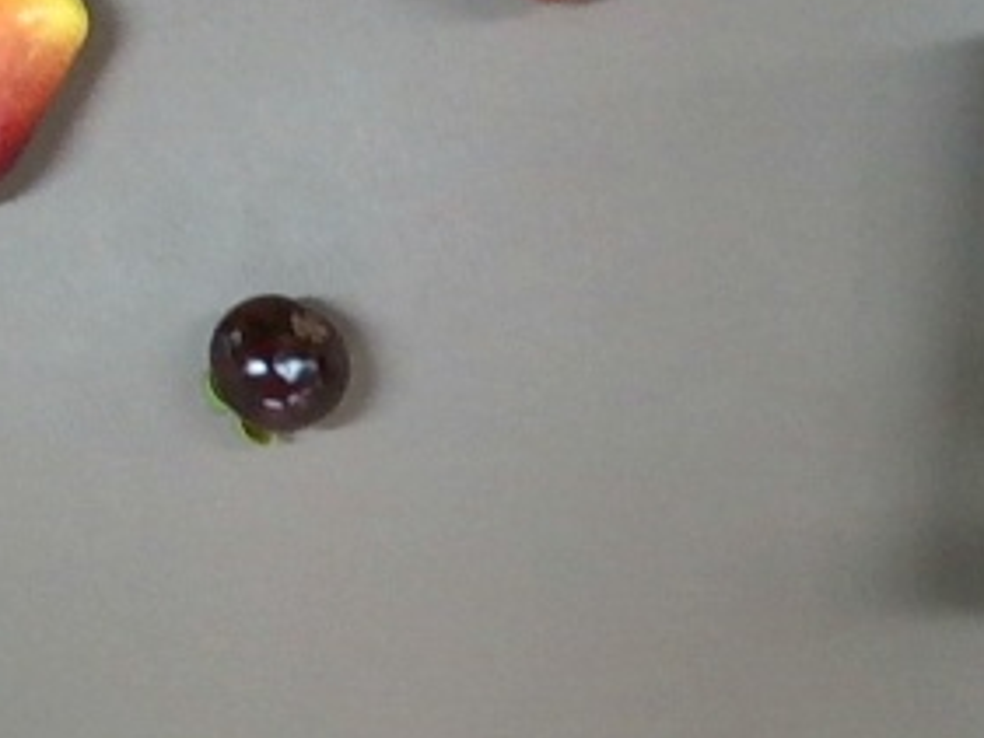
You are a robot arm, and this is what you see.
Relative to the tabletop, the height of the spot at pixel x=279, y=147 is 0.0in.
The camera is 24.0in above the tabletop.
